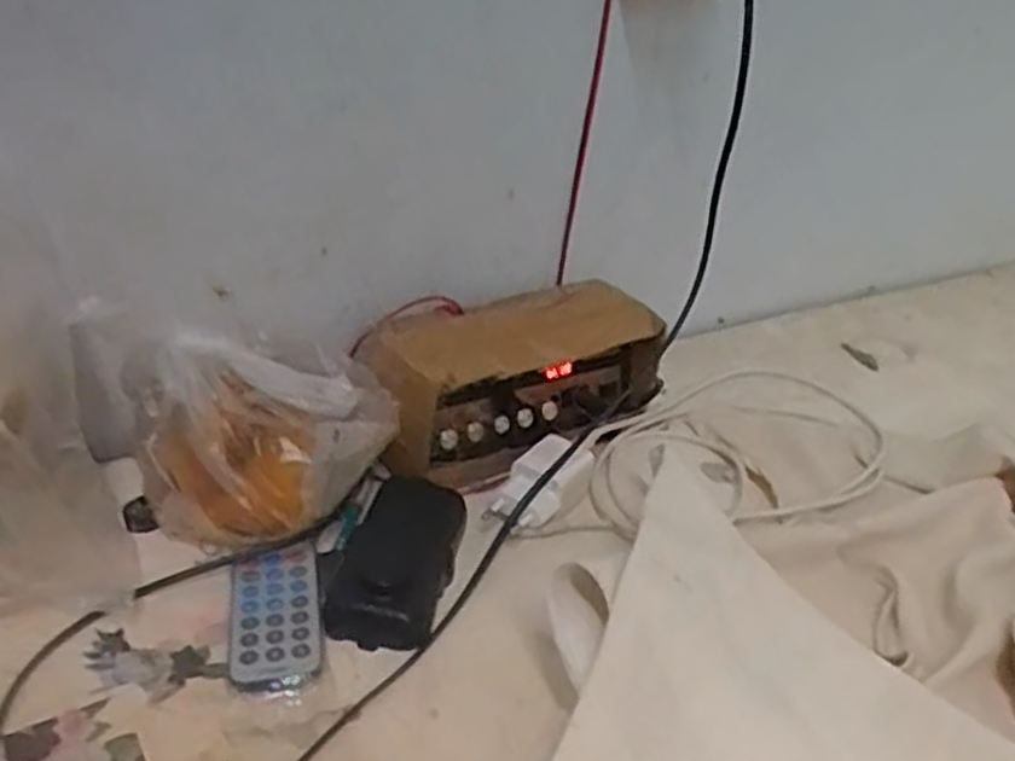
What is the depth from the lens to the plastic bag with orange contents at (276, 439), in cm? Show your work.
Edge pixels: (130, 430), (397, 429)
Actual size parallel to the image plane ≈ 13.7 cm
Size in pixels = √((397 - 130)² + (430 - 429)²) = 267 px
Focal length ≈ 920 px
Depth = focal length · actual size / size in pixels = 920 · 13.7 / 267 = 47.2 cm
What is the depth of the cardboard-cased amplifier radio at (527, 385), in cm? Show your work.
Edge pixels: (392, 395), (665, 322)
Actual size parallel to the image plane ≈ 17.3 cm
Size in pixels = √((665 - 392)² + (395 - 322)²) = 283 px
Depth = focal length · actual size / size in pixels = 920 · 17.3 / 283 = 56.2 cm
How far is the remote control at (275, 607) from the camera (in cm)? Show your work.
Edge pixels: (276, 550), (275, 692)
Actual size parallel to the image plane ≈ 6.5 cm
Size in pixels = √((276 - 275)² + (692 - 550)²) = 142 px
Depth = focal length · actual size / size in pixels = 920 · 6.5 / 142 = 42.1 cm
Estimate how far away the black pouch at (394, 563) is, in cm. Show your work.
Edge pixels: (429, 481), (362, 649)
Actual size parallel to the image plane ≈ 9.2 cm
Size in pixels = √((429 - 362)² + (649 - 481)²) = 181 px
Depth = focal length · actual size / size in pixels = 920 · 9.2 / 181 = 46.8 cm
